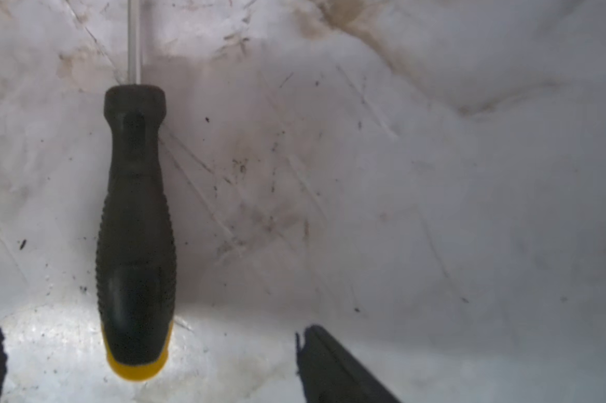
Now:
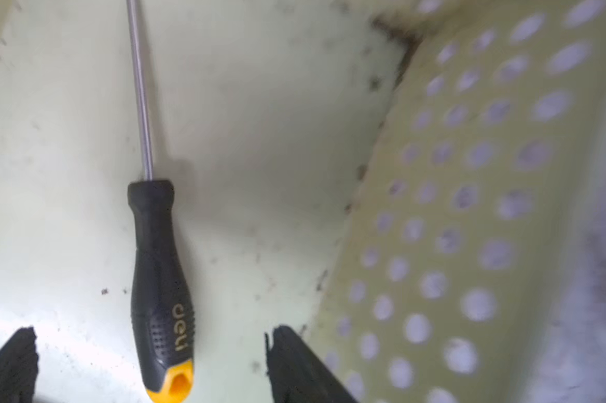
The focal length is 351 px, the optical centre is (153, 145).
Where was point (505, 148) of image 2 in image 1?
out of view
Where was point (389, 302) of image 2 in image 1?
out of view
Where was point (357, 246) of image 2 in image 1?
out of view
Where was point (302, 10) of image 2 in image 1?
out of view
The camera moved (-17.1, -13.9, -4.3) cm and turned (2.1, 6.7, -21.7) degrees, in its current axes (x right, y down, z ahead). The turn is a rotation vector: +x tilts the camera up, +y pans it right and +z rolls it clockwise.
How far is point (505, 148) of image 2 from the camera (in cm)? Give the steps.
Same point in image 1: out of view, so can't triangulate
Depth ~ 11.1 cm
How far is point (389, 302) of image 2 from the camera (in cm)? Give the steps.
Same point in image 1: out of view, so can't triangulate
Depth ~ 13.0 cm
